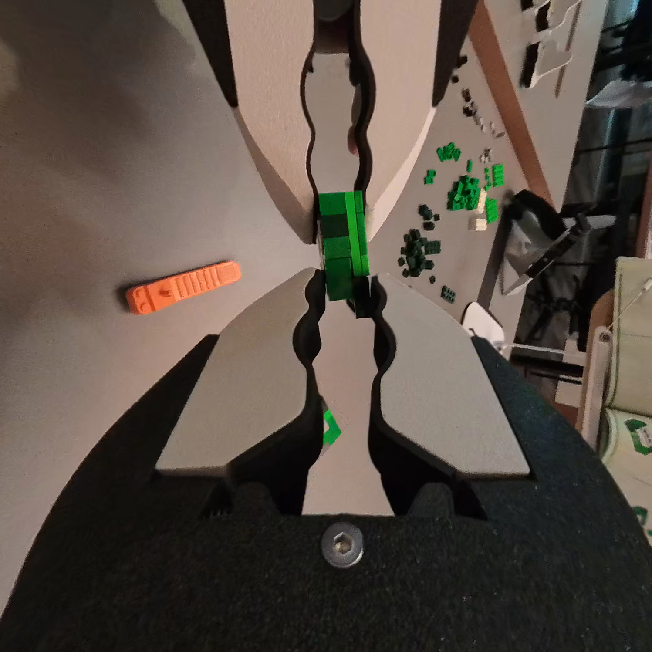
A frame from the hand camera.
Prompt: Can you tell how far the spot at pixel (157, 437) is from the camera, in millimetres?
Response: ~71 millimetres.

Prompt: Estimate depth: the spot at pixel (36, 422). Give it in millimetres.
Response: ~195 millimetres.

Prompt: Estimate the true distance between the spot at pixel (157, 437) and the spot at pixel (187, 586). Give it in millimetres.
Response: ~29 millimetres.

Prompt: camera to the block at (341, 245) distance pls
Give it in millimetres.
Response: ~130 millimetres.

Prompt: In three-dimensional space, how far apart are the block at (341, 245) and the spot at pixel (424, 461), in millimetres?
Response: ~85 millimetres.

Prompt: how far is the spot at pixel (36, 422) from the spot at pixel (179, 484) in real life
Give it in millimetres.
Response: ~180 millimetres.

